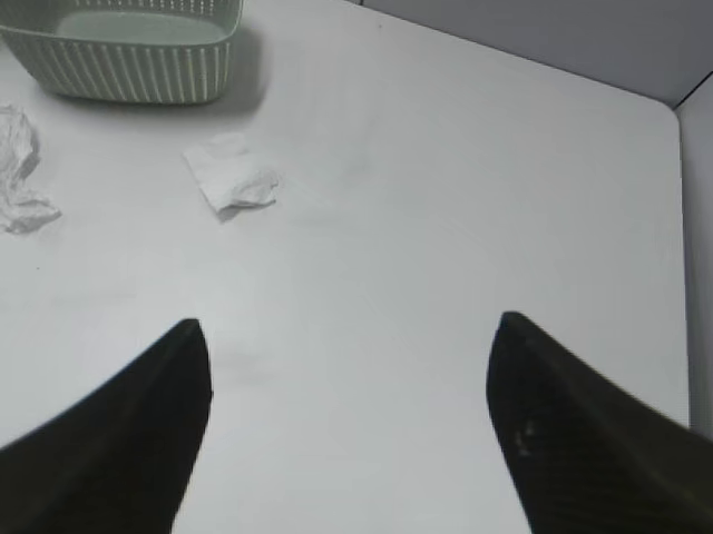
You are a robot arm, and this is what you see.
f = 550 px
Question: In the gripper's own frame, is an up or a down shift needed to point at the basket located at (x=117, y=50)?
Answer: Shift up.

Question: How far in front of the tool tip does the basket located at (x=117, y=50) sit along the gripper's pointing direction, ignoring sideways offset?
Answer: 37.8 cm ahead.

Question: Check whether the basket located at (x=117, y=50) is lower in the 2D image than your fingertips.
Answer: No.

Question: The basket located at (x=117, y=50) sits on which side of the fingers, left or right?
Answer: Left, that's it.

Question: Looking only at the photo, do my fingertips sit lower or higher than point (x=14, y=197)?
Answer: The fingertips are lower in the photo.

